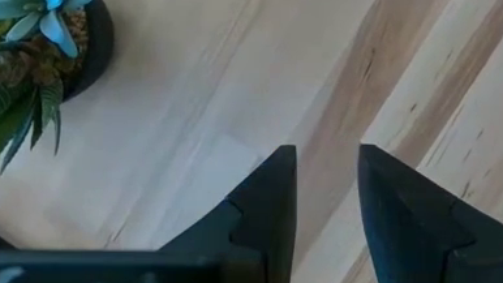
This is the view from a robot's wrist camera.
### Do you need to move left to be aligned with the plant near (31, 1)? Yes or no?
yes

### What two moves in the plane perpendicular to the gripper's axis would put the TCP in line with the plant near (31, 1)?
Left by 6.2 in and up by 0.9 in.

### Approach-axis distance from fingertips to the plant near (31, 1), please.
Approx. 5.6 in.

